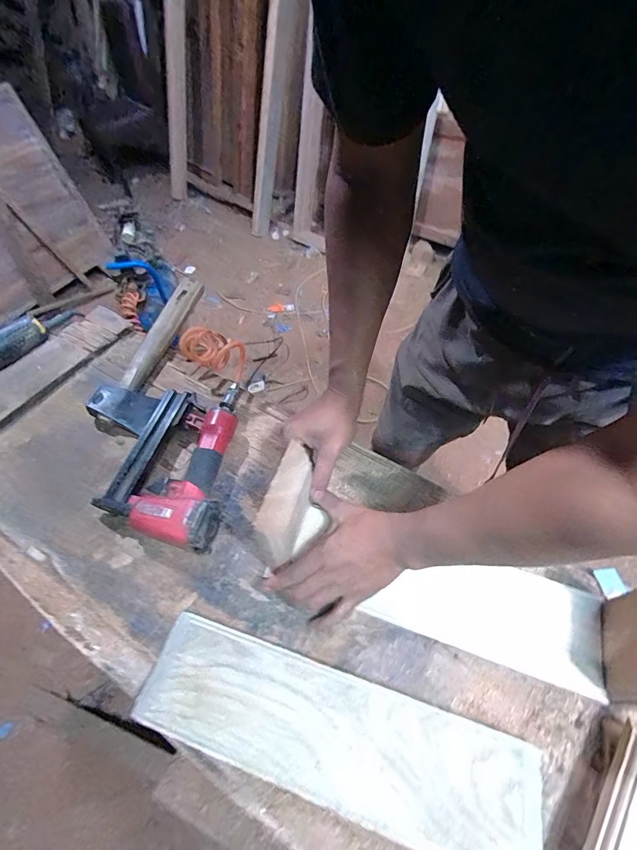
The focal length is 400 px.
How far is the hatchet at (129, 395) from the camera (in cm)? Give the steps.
Edges: (204, 289), (97, 427)
Real size ≈ 30.6 cm
Size in the image = √((204 − 97)² + (427 − 289)²) = 175 px
Depth = focal length × real size / size in the image = 400 × 30.6 / 175 = 69.9 cm
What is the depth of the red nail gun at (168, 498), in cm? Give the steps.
Edges: (173, 390), (173, 546)
Real size ≈ 22.1 cm
Size in the image = 546 − 390 = 156 px
Depth = focal length × real size / size in the image = 400 × 22.1 / 156 = 56.7 cm
